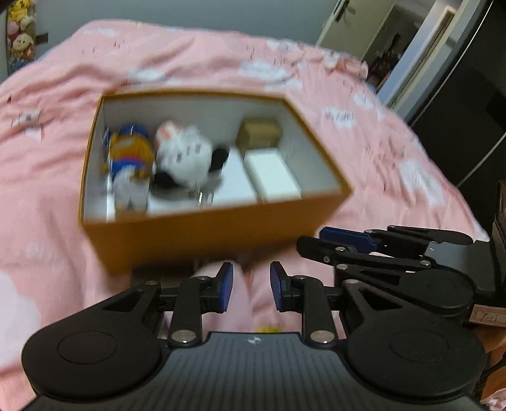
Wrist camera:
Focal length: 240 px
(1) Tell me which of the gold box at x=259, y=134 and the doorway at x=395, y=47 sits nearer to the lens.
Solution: The gold box.
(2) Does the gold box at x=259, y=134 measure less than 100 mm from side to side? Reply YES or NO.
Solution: YES.
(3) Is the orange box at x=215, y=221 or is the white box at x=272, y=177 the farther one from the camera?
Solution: The white box.
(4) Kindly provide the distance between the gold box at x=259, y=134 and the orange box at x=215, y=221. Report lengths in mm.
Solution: About 220 mm.
